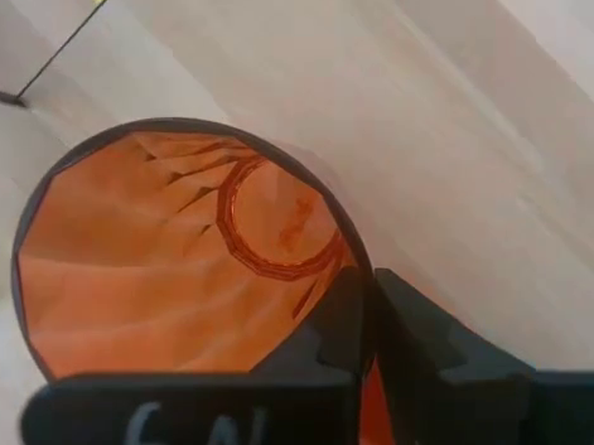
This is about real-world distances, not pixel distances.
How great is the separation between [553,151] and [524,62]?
0.061 m

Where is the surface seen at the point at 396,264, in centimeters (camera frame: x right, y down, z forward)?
(6.0, 2.5, 23.9)

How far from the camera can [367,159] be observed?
23.5 cm

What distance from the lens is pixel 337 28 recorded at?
0.231m

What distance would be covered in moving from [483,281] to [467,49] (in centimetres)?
15.1

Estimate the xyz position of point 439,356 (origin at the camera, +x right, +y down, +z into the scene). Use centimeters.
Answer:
(2.2, 2.0, 6.0)

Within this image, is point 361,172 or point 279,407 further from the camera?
point 361,172

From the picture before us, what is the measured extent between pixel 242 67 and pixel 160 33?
0.054 m

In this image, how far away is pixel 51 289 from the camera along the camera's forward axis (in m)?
0.118

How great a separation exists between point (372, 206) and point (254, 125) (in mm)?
85

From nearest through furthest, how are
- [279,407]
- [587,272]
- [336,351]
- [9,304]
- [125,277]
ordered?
1. [279,407]
2. [336,351]
3. [125,277]
4. [587,272]
5. [9,304]

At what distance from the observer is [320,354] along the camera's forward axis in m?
0.062

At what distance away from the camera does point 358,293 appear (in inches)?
3.39

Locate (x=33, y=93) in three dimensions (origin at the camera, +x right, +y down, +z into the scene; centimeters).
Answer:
(-16.2, -7.9, 26.5)

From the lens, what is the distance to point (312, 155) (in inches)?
9.48

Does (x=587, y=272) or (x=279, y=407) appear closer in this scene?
(x=279, y=407)

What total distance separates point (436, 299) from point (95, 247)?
0.614 ft

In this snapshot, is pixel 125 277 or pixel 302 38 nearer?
pixel 125 277

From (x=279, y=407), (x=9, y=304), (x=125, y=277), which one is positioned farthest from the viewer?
(x=9, y=304)

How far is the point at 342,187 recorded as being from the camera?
0.785 feet

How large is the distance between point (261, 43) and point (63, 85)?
0.126m

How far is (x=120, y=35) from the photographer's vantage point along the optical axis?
0.836 ft

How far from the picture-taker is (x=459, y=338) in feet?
0.212
